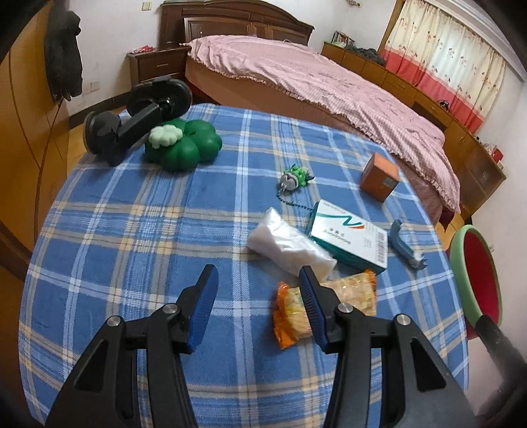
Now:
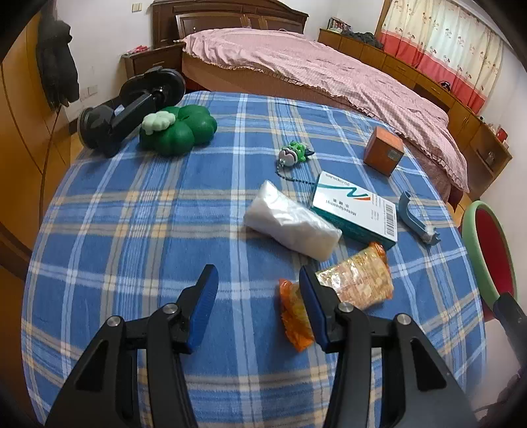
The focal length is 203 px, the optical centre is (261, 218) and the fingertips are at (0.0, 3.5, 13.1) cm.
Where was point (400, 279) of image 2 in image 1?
[386, 301]
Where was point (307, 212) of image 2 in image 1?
[306, 241]
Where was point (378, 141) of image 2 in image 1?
[375, 169]
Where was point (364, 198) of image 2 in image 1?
[358, 227]
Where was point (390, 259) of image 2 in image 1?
[379, 283]
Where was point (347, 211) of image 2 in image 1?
[342, 240]
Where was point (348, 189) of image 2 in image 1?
[344, 217]
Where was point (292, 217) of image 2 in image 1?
[292, 245]
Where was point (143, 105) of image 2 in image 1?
[150, 115]
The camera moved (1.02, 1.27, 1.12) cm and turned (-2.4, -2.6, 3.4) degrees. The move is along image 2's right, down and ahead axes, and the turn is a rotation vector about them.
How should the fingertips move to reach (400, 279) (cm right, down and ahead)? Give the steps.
Match in image 1: (386, 301)
Lens distortion: too large to triangulate
Estimated depth ≈ 15.0 cm
Right of the camera ≈ 12.9 cm
Down from the camera ≈ 5.7 cm
From the fingertips = (right, down, depth) − fingertips = (12.9, 5.7, 15.0) − (0.0, 3.5, 13.1) = (12.9, 2.2, 1.9) cm
Would the fingertips close on that exact spot? no
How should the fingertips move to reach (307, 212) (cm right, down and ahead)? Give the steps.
Match in image 1: (306, 241)
Lens distortion: small
With the camera's turn undone = (306, 241) rotated by (2.4, 2.6, -3.4) degrees = (317, 230)
Parallax in y = 230 − 212 = 18 px
Pixels from centre = 230 − 218 = 12 px
Depth = (focal length × move down − pixels from centre × move ahead) ÷ parallax = (203 × 1.27 − 12 × 1.12) ÷ 18 = (257.81 − 13.44) ÷ 18 = 244.37 ÷ 18 = 13.6 cm
Right of the camera = (x − centre x) × depth ÷ focal length = (307 − 261) × 13.6 ÷ 203 = 3.1 cm
Down from the camera = (y − centre y) × depth ÷ focal length = (212 − 218) × 13.6 ÷ 203 = -0.4 cm
From the fingertips = (right, down, depth) − fingertips = (3.1, -0.4, 13.6) − (0.0, 3.5, 13.1) = (3.1, -3.9, 0.5) cm
Would the fingertips close on that exact spot? no
